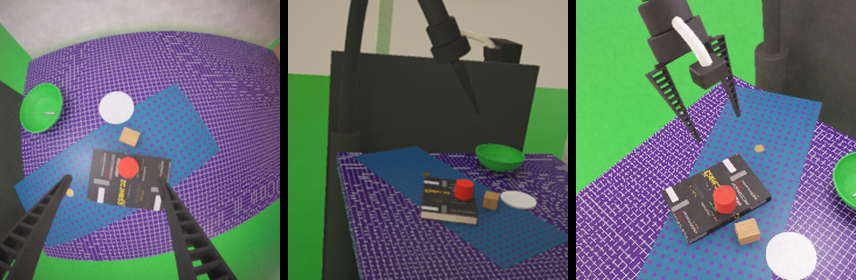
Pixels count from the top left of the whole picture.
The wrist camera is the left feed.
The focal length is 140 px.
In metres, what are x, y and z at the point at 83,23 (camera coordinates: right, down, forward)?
(-0.178, -0.398, 0.347)

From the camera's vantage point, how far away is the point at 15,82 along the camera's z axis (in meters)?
1.09

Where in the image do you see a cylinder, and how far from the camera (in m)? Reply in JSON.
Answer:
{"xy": [128, 167], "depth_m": 0.284}

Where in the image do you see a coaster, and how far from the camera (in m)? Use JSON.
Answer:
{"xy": [116, 107], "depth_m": 0.351}

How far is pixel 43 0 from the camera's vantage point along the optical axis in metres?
0.20

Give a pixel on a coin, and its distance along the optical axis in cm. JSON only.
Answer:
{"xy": [70, 192], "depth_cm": 31.5}

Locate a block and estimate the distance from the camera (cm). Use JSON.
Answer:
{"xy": [129, 136], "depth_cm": 32.0}

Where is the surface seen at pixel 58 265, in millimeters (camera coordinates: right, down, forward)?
(-751, 1238, 844)

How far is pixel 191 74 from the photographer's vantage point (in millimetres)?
385

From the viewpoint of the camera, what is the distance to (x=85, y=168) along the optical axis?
1.077 ft

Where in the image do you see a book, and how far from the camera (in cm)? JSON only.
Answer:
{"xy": [124, 188], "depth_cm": 31.0}

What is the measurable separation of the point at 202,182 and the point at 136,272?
47.97 inches

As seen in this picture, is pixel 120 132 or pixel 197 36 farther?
pixel 197 36

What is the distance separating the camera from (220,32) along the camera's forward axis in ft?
1.51

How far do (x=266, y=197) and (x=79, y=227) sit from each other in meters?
0.61

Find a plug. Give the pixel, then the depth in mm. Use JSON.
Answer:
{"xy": [48, 113], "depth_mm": 332}

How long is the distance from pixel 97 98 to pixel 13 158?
49.9 cm

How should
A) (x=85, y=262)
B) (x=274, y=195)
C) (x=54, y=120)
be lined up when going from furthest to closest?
1. (x=85, y=262)
2. (x=274, y=195)
3. (x=54, y=120)

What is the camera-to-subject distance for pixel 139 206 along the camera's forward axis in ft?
1.00

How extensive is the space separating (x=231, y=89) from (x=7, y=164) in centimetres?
89.6

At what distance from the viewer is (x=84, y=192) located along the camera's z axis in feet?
1.05

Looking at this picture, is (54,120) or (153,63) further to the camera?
(153,63)

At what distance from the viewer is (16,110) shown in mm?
511
